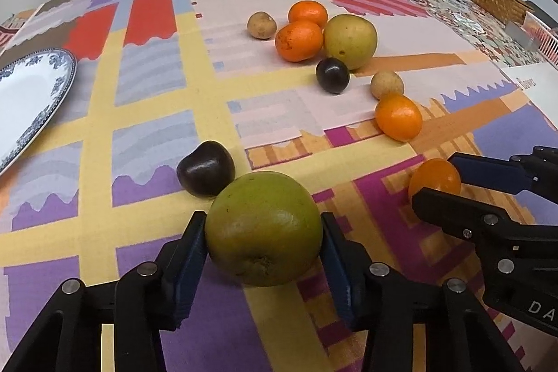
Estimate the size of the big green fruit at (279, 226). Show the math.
Real span ~ 4.5 cm
Opposite edges: (205, 234), (321, 223)
Span in pixels = sqrt((321 - 205)**2 + (234 - 223)**2) = 117 px
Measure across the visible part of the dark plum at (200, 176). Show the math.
Real span ~ 2.9 cm
Opposite edges: (185, 189), (229, 153)
Span in pixels = sqrt((229 - 185)**2 + (189 - 153)**2) = 57 px
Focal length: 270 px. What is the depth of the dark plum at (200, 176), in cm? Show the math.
Distance = focal length * real span / span in pixels = 270 * 2.9 / 57 = 13.7 cm
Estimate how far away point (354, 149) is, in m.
0.169
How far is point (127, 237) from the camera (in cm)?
12.6
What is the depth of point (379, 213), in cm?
14.1
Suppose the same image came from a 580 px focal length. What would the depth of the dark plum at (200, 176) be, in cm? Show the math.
Distance = focal length * real span / span in pixels = 580 * 2.9 / 57 = 29.5 cm
